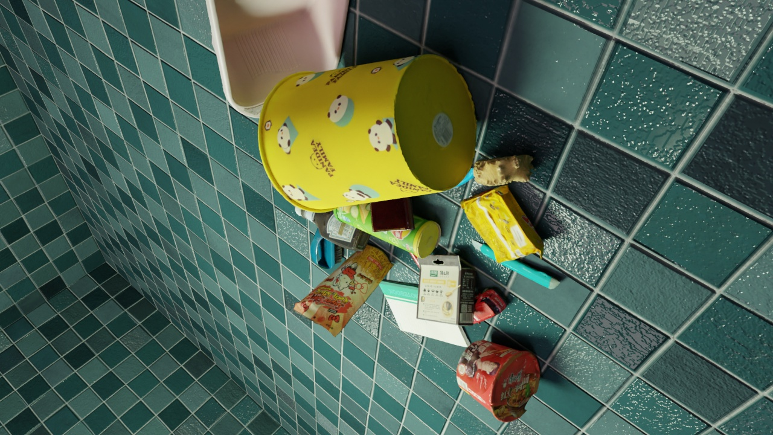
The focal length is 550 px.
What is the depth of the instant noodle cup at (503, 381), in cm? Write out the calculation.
Edge pixels: (456, 378), (540, 378)
True span parallel to the image plane ≈ 16.1 cm
Span in pixels = 540 - 456 = 84 px
Distance from the camera = focal length · true span / span in pixels = 550 · 16.1 / 84 = 105.4 cm
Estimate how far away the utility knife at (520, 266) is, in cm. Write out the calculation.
Edge pixels: (472, 242), (557, 286)
True span parallel to the image plane ≈ 16.1 cm
Span in pixels = √((557 - 472)² + (286 - 242)²) = 96 px
Distance from the camera = focal length · true span / span in pixels = 550 · 16.1 / 96 = 92.2 cm
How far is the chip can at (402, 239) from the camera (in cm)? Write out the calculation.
Edge pixels: (337, 208), (431, 253)
True span parallel to the image plane ≈ 20.0 cm
Span in pixels = √((431 - 337)² + (253 - 208)²) = 104 px
Distance from the camera = focal length · true span / span in pixels = 550 · 20.0 / 104 = 105.8 cm
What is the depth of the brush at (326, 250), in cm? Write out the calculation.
Edge pixels: (312, 239), (339, 261)
True span parallel to the image plane ≈ 8.2 cm
Span in pixels = √((339 - 312)² + (261 - 239)²) = 35 px
Distance from the camera = focal length · true span / span in pixels = 550 · 8.2 / 35 = 128.9 cm
